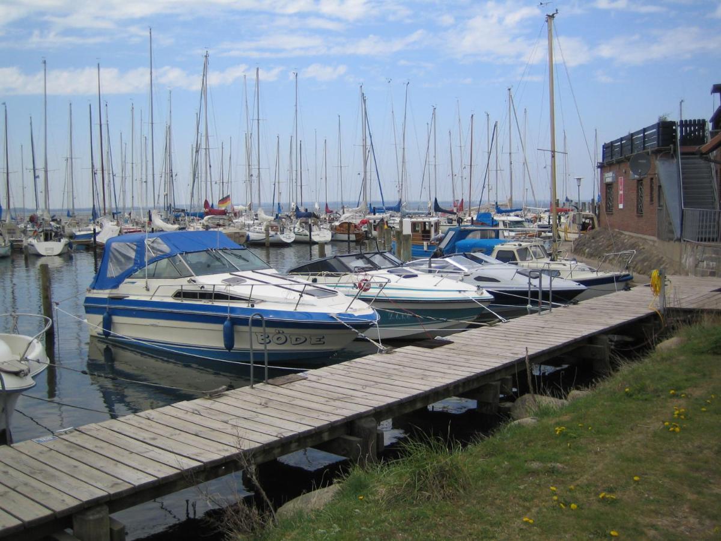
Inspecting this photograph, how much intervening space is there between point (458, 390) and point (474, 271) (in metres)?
11.4

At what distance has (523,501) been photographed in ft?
18.6

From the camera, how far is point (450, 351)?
12.1 m

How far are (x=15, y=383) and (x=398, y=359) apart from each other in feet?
19.5

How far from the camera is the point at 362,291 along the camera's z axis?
53.8 feet

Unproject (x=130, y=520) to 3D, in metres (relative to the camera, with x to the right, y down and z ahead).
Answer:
(-2.88, 3.13, 8.38)

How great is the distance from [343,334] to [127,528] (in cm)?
676

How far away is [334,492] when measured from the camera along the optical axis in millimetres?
6609

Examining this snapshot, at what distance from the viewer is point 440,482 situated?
5.94 m

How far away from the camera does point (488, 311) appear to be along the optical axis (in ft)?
60.7

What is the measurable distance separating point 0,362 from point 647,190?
24546 millimetres

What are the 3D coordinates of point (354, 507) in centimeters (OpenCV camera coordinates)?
(-5, 212, 600)

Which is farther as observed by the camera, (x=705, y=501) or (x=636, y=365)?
(x=636, y=365)

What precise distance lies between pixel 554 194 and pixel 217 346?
1813 centimetres

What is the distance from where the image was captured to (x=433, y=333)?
17750mm

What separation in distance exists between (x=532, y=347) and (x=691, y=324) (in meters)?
3.90

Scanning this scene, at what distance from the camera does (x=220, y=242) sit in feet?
58.2

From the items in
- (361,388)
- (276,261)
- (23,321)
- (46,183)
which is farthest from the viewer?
(46,183)

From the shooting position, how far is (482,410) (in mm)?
10938

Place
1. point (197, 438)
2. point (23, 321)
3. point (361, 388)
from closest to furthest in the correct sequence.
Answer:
point (197, 438), point (361, 388), point (23, 321)

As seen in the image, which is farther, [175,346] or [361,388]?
[175,346]

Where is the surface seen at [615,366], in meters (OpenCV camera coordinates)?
(5.35, 2.02, 14.06)
